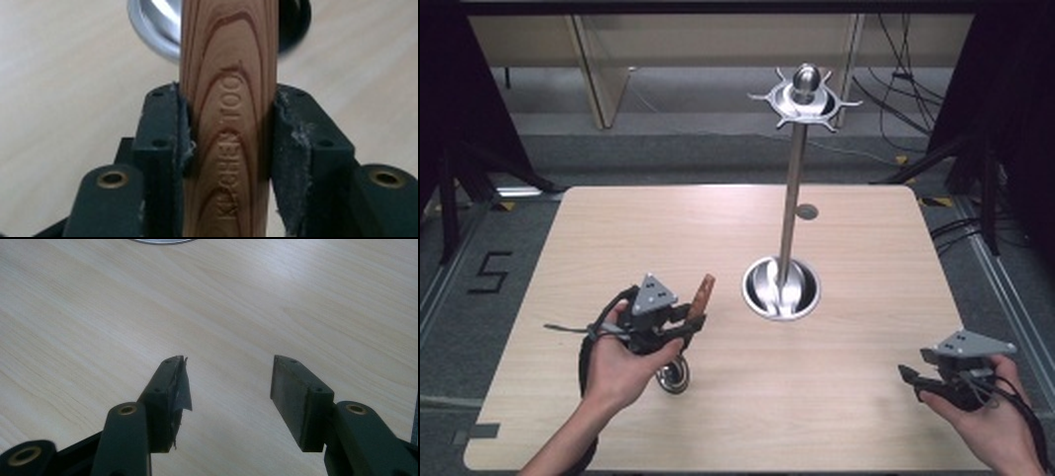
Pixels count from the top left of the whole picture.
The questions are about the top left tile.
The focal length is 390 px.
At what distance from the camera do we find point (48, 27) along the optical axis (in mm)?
277

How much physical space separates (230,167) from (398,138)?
0.663 feet

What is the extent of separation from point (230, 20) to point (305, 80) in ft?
0.647

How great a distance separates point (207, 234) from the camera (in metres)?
0.102

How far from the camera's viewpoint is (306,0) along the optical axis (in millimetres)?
317

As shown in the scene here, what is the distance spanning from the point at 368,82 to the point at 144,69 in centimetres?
15.8

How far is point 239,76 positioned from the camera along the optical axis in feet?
0.302

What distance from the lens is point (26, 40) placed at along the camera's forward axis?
0.884ft

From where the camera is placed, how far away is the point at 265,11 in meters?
0.090

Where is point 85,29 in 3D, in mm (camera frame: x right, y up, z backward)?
(-90, 65, -280)

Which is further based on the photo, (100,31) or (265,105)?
(100,31)

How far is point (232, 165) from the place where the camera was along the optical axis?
0.096 m

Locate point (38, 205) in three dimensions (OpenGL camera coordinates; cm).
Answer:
(-9.3, -4.7, -21.4)

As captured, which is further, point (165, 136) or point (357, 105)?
point (357, 105)

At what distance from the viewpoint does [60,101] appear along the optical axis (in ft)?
0.812

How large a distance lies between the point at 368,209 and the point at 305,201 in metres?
0.016

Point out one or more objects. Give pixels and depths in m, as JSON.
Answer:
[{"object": "striped handle", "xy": [230, 35], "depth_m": 0.090}]

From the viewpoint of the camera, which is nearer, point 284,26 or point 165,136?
point 165,136
